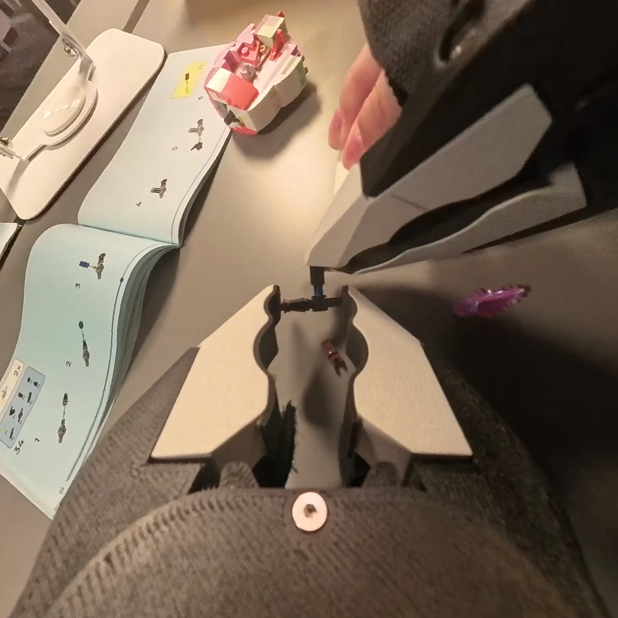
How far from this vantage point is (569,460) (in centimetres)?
10.4

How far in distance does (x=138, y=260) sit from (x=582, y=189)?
21.6 centimetres

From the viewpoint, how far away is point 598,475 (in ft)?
0.33

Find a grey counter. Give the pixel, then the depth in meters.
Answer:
(268,206), 0.194 meters

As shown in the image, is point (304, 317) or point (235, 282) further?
point (235, 282)

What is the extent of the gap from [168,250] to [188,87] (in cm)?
17.2

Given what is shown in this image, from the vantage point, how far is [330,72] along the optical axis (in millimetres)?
211

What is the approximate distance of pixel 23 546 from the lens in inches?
6.98

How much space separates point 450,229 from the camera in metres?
0.11

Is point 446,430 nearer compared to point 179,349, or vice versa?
point 446,430

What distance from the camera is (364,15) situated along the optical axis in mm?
71

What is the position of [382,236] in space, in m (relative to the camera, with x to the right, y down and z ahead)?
(0.026, -0.026, 0.103)

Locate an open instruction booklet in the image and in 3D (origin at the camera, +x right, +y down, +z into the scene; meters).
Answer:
(84, 309), at (-0.155, 0.001, 0.199)

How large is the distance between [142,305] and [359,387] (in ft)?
0.57

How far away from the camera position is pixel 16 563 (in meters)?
0.17

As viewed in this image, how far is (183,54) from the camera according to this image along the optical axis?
287mm

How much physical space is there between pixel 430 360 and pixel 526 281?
0.253 ft

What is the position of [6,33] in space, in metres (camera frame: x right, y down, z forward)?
(-2.778, -2.523, 2.749)

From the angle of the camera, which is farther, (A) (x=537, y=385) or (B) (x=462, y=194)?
(A) (x=537, y=385)
